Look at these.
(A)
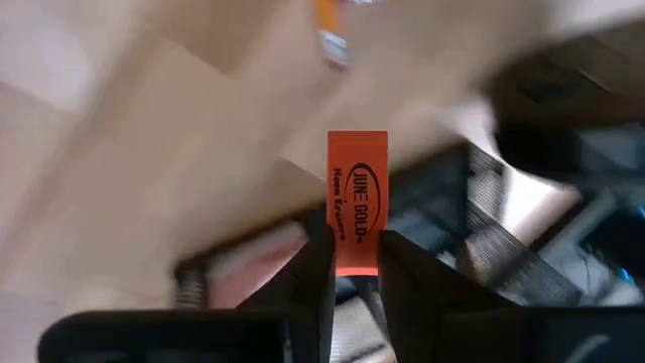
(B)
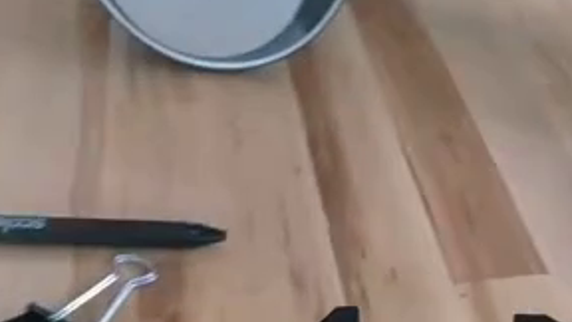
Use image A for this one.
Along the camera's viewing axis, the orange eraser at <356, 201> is 0.097 meters out.
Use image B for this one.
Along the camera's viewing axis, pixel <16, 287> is 0.235 meters out.
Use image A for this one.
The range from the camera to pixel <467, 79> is 0.188 meters.
